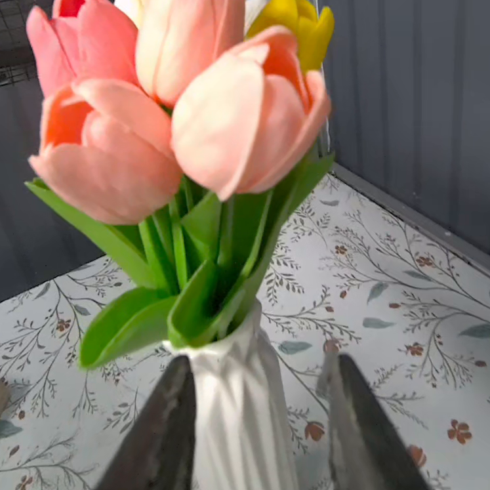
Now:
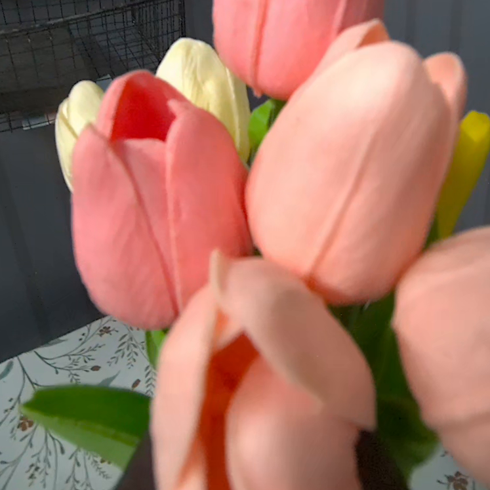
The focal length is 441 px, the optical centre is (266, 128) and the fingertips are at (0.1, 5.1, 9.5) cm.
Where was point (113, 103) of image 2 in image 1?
[58, 1]
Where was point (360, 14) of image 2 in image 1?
out of view
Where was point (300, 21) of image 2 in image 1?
out of view
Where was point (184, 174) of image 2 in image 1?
[88, 35]
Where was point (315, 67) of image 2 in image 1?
out of view
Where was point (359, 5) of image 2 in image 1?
out of view
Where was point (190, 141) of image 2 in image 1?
[91, 16]
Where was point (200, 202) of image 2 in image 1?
[99, 51]
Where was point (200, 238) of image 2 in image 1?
[100, 72]
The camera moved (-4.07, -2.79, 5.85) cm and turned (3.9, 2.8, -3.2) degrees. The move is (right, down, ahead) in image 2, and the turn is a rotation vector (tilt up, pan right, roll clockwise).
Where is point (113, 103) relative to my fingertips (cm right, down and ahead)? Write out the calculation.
In image 1: (58, 1)
Lens distortion: small, but non-square pixels can throw off triangulation
Estimated depth ~ 8.1 cm
Right of the camera = (x - centre x) * depth / focal length = (113 - 266) * 8.1 / 441 = -2.8 cm
Down from the camera = (y - centre y) * depth / focal length = (103 - 128) * 8.1 / 441 = -0.5 cm
From the fingertips = (right, down, depth) - fingertips = (-2.8, -0.5, 8.1) - (0.1, 5.1, 9.5) = (-2.9, -5.6, -1.4) cm
Would the fingertips close on that exact spot? no
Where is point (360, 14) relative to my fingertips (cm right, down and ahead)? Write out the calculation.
In image 1: out of view, so can't triangulate
Estimated depth ~ 8.2 cm
Right of the camera = (x - centre x) * depth / focal length = (360 - 266) * 8.2 / 441 = 1.7 cm
Down from the camera = (y - centre y) * depth / focal length = (14 - 128) * 8.2 / 441 = -2.1 cm
From the fingertips = (right, down, depth) - fingertips = (1.7, -2.1, 8.2) - (0.1, 5.1, 9.5) = (1.6, -7.2, -1.3) cm
Would the fingertips close on that exact spot? no
